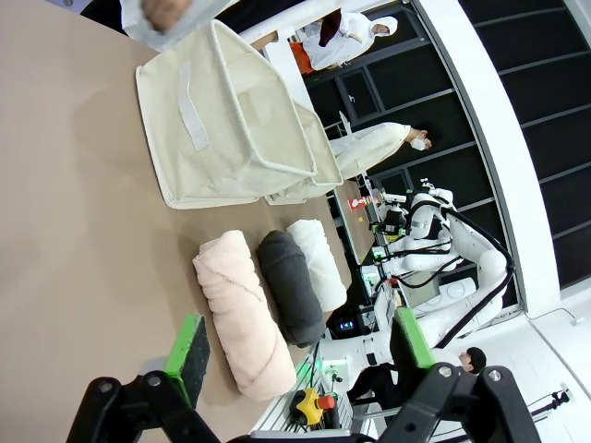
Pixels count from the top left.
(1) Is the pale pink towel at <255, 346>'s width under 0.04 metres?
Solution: no
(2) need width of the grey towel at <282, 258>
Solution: 0.067 metres
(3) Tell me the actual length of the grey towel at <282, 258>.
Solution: About 0.207 metres.
